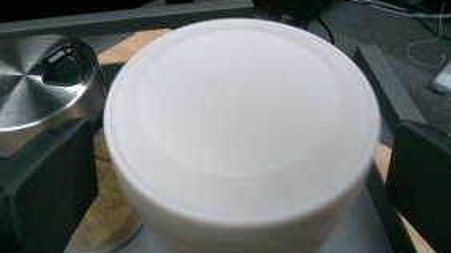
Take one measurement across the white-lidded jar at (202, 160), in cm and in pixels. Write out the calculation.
Physical span: about 5.7 cm
Opposite edges: (112, 160), (371, 160)
Span in the image = 371 - 112 = 259 px
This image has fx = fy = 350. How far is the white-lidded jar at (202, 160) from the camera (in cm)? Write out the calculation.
Distance = focal length * physical span / span in the image = 350 * 5.7 / 259 = 7.7 cm
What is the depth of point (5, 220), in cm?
6.1
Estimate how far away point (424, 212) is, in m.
0.081
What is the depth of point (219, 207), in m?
0.069
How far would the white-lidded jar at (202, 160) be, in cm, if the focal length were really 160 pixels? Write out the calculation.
Distance = focal length * physical span / span in the image = 160 * 5.7 / 259 = 3.5 cm
